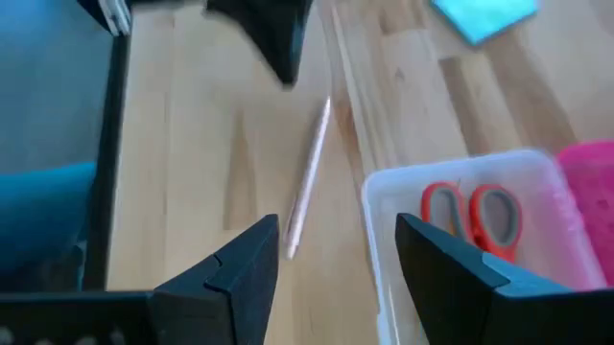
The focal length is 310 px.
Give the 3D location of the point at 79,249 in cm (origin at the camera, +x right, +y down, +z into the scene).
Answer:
(-20.4, 6.6, 27.0)

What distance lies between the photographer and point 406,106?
288mm

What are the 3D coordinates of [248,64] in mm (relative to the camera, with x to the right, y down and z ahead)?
(-67, -115, 327)

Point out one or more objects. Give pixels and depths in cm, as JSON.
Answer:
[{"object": "red-handled scissors", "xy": [472, 216], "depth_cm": 22.6}, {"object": "pencil", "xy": [307, 182], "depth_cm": 27.3}]

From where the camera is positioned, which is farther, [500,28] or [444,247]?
[500,28]

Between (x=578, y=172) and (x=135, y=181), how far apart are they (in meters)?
0.380

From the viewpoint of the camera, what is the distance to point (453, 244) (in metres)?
0.080

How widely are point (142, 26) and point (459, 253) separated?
42.2 cm

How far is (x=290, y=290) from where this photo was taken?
0.244m

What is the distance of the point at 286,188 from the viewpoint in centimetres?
27.4

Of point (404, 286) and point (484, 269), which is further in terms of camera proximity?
point (404, 286)

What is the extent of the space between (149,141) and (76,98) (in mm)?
99

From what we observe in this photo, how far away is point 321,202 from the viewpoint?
0.872 feet

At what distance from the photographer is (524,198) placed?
23.2 cm

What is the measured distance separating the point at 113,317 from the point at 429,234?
76 millimetres

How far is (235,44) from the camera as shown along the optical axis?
0.339 meters

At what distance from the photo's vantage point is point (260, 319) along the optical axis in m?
0.080

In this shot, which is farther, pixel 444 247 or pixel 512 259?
pixel 512 259
